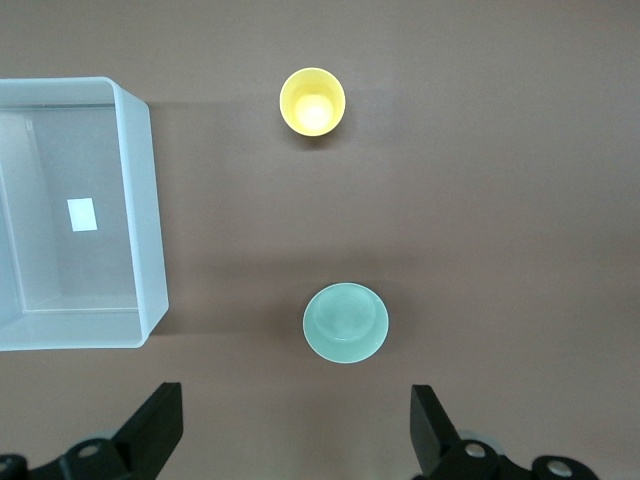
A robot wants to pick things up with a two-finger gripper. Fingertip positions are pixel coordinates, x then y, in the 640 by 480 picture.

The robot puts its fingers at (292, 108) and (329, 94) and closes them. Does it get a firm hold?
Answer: No

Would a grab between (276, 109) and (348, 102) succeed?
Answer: Yes

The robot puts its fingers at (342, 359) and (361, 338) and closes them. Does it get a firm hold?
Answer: No

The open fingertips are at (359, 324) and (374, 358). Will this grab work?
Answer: Yes

